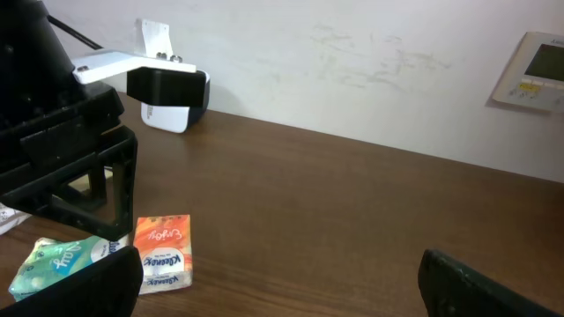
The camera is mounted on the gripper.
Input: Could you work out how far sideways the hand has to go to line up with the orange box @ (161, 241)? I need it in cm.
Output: 11.0 left
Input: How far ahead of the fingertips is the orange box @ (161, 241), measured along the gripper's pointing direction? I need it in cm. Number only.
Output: 13.5
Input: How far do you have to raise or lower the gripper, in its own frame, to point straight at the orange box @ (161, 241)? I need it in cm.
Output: 11.0 down
